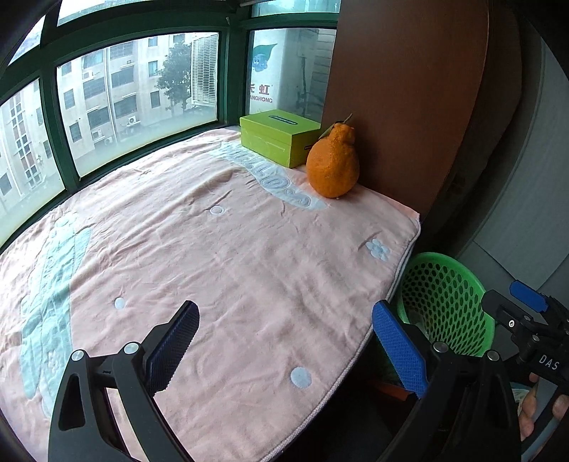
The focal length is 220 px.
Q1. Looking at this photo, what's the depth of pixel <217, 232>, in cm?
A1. It's roughly 34.2 cm from the lens.

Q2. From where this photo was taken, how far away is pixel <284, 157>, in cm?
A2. Close to 48.7 cm.

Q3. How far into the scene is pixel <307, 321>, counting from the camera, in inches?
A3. Approximately 9.7 in.

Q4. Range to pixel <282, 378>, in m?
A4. I'd estimate 0.199 m.

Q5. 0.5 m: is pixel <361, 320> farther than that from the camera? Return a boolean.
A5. false

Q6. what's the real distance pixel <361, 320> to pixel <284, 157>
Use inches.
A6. Close to 15.4 in.

